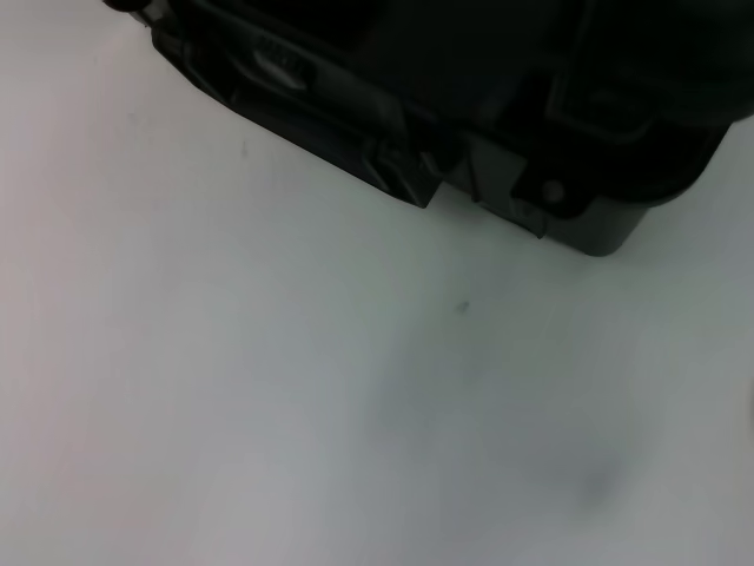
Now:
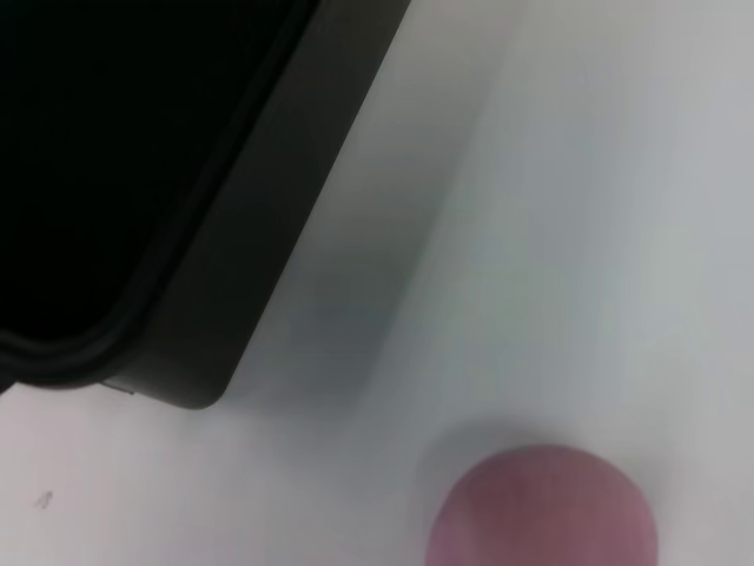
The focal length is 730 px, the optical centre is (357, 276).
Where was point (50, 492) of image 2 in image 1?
[466, 301]
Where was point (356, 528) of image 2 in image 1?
[703, 369]
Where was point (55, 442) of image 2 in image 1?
[476, 267]
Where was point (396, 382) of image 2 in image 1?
[750, 263]
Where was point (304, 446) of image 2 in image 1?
[668, 301]
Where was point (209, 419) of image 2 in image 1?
[594, 268]
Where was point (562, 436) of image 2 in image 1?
out of view
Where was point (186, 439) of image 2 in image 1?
[575, 280]
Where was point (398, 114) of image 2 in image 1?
out of view
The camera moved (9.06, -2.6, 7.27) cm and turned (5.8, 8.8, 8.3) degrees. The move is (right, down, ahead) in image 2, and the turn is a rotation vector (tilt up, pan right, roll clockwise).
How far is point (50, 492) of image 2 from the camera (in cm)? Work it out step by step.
In image 1: (466, 301)
Lens distortion: small
With the camera's turn undone = (466, 301) rotated by (-5.8, -8.8, -8.3) degrees = (362, 367)
Disparity in x = 362 - 50 = 312 px
Pixels from centre = 362 - 357 = 5 px
Depth = (focal length * move right - pixels from centre * move ahead) / disparity = (730 * 9.06 - 5 * 7.27) / 312 = (6613.8 - 36.35) / 312 = 6577.45 / 312 = 21.1 cm
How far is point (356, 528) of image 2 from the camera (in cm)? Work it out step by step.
In image 1: (703, 369)
Lens distortion: small
With the camera's turn undone = (703, 369) rotated by (-5.8, -8.8, -8.3) degrees = (592, 396)
Disparity in x = 592 - 356 = 236 px
Pixels from centre = 592 - 357 = 235 px
Depth = (focal length * move right - pixels from centre * move ahead) / disparity = (730 * 9.06 - 235 * 7.27) / 236 = (6613.8 - 1708.45) / 236 = 4905.35 / 236 = 20.8 cm
